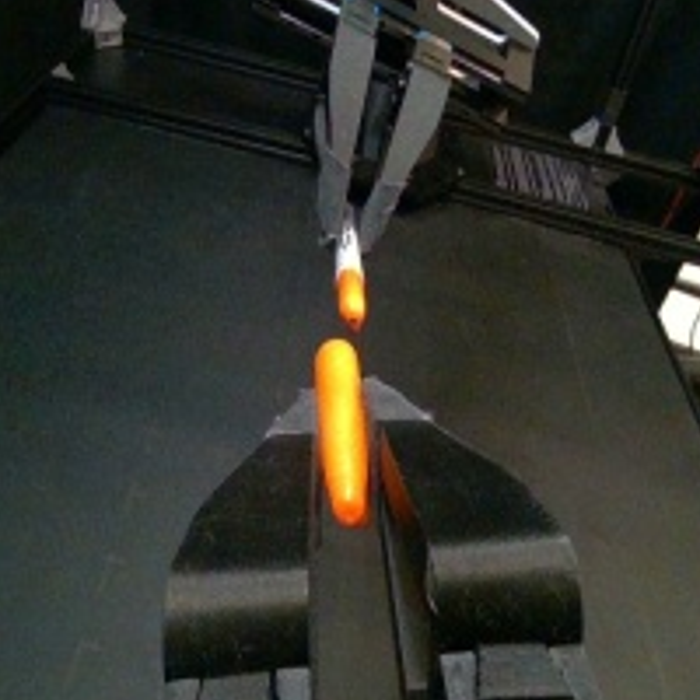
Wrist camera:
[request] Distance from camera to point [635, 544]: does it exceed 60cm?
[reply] no
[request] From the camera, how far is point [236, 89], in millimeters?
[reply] 755mm
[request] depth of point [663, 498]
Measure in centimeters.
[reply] 47.0cm
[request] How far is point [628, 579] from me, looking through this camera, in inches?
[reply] 16.4in
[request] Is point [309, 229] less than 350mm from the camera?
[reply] no
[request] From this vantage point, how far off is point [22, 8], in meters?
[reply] 0.600m
